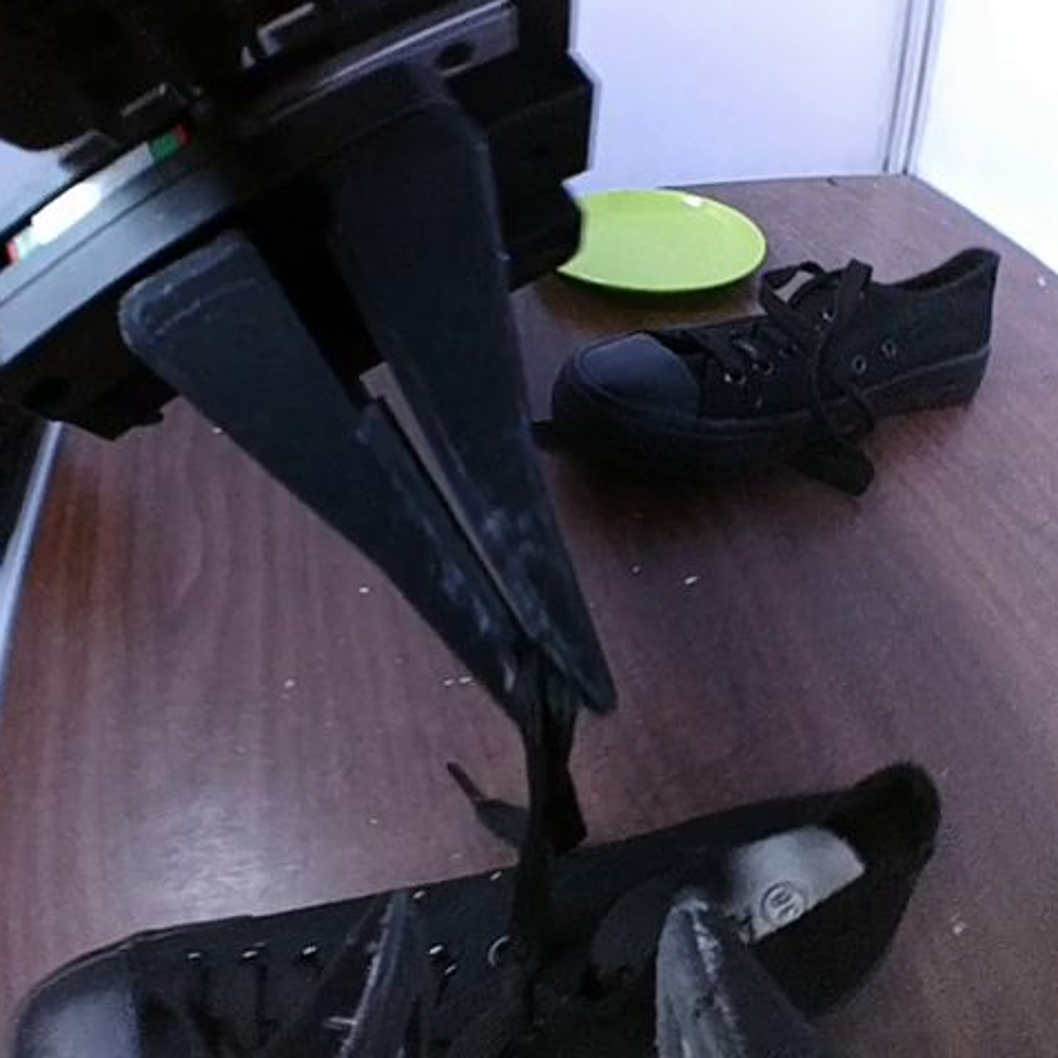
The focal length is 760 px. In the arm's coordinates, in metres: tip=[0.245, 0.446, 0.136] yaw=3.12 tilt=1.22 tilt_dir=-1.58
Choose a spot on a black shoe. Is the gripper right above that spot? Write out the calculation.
Black shoe: pixel (788, 382)
Where the gripper would land: (554, 994)
Offset right in the picture ≈ 0.104 m
Offset up in the picture ≈ 0.227 m
Picture right, in the arm's axes = (cos(yaw), sin(yaw)) = (cos(3.12), sin(3.12)) = (-1.000, 0.022)
Picture up, in the arm's axes = (-sin(yaw), cos(yaw)) = (-0.022, -1.000)
Move = offset right * picture right + offset up * picture up = 0.104 * (-1.000, 0.022) + 0.227 * (-0.022, -1.000) = (-0.109, -0.225) m
New position = tip + move = (0.245, 0.446) + (-0.109, -0.225) = (0.136, 0.221) m
Distance to move = sqrt((-0.109)^2 + (-0.225)^2) = 0.250 m
Lined up (within 0.02 m)? 0.250 >= 0.02, so no
